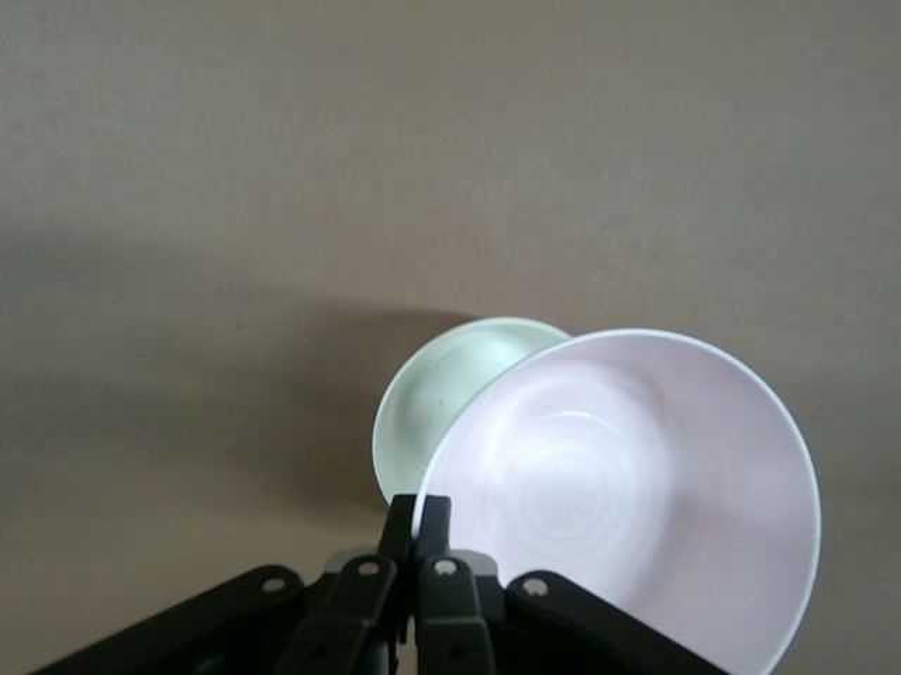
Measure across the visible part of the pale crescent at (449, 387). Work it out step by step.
True span ≈ 10.3 cm
Opposite edges: (373, 465), (518, 317)
Apparent span = √((518 − 373)² + (465 − 317)²) = 207 px
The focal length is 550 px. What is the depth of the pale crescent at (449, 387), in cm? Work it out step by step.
Depth = focal length × true span / apparent span = 550 × 10.3 / 207 = 27.4 cm
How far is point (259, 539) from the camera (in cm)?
29.0
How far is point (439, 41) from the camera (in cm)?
26.2
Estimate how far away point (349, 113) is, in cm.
26.1
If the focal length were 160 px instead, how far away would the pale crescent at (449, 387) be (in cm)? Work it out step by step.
Depth = focal length × true span / apparent span = 160 × 10.3 / 207 = 8.0 cm
